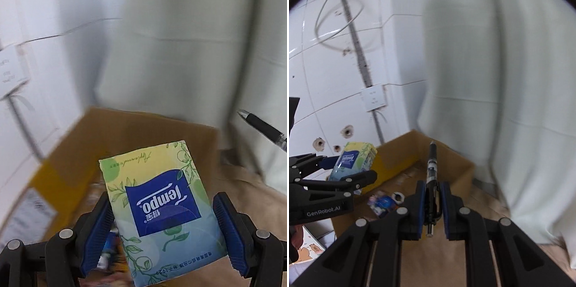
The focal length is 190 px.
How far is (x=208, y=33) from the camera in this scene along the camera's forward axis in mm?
192

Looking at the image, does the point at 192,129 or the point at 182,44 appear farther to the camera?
the point at 192,129

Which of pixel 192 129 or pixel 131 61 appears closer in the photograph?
pixel 131 61

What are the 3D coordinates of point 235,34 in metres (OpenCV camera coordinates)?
(0.108, -0.133, 0.188)

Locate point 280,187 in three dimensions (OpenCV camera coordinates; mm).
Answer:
(306, 101, 350)

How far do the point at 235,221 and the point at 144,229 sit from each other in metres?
0.04

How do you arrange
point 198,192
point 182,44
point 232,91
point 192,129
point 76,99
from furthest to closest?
1. point 76,99
2. point 192,129
3. point 232,91
4. point 182,44
5. point 198,192

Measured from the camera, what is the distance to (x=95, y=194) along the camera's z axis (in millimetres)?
381

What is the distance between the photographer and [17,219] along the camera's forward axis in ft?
0.70

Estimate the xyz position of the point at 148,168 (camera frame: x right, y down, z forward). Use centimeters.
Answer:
(0.2, 1.3, 9.9)

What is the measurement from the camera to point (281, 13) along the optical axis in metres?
0.14

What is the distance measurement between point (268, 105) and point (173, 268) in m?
0.27

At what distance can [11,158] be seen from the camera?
13.93 inches

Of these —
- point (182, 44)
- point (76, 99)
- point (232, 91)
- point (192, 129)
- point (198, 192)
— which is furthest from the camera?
point (76, 99)

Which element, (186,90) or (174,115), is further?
(174,115)

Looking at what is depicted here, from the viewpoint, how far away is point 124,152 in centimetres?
40.3

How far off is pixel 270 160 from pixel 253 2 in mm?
282

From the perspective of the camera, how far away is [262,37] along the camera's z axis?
18.3 cm

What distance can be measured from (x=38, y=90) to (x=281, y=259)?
1.529ft

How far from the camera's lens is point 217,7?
0.547ft

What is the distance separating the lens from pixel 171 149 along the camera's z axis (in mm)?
106

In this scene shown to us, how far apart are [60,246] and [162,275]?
46 mm

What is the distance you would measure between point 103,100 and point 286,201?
43.3 cm
